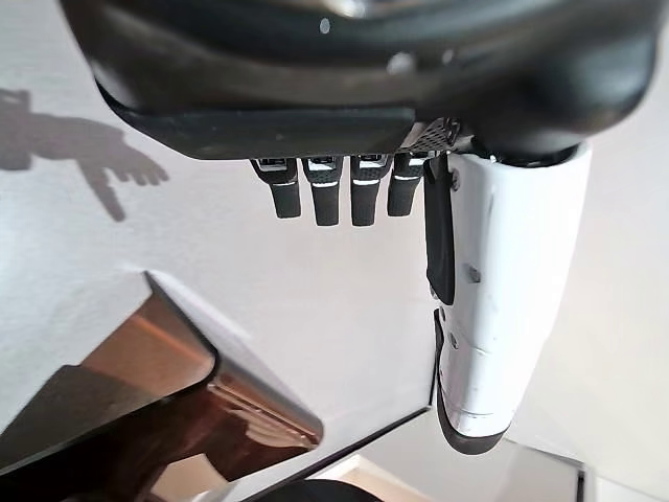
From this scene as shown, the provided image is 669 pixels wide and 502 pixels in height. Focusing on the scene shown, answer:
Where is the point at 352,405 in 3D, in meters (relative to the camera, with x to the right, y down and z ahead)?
(0.029, 0.558, 1.170)

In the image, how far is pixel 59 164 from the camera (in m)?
0.523

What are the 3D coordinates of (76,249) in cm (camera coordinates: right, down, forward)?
(-43.4, 0.9, 54.9)

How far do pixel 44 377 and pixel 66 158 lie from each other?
0.347 metres

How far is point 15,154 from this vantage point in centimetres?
48.2

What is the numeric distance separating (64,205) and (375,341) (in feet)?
3.229

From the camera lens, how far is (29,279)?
19.98 inches

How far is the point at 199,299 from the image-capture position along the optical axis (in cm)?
71.7

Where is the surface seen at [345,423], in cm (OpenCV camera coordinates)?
(0.4, 61.0, 115.1)

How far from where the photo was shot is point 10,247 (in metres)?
0.489

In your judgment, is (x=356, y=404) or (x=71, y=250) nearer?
(x=71, y=250)

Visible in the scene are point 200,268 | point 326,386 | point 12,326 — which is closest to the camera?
point 12,326

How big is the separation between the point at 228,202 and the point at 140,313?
278mm

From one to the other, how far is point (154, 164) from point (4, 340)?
1.152ft

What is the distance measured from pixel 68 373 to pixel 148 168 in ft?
1.218

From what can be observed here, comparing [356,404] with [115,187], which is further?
[356,404]

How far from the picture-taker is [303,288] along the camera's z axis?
93.5 centimetres

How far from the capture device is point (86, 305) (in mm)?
566

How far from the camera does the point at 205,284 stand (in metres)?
0.725

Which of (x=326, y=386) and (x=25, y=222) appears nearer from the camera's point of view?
(x=25, y=222)

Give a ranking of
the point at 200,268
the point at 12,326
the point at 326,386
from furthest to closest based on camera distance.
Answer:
1. the point at 326,386
2. the point at 200,268
3. the point at 12,326

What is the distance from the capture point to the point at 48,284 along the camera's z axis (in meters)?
0.526

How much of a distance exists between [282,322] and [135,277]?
380 mm
